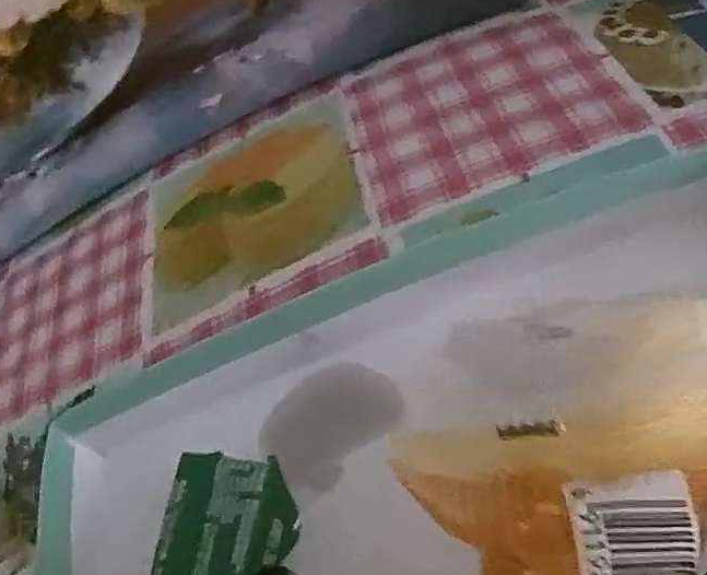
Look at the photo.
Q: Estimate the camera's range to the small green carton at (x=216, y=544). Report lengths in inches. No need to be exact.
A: 8
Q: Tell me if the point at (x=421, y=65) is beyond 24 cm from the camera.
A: Yes.
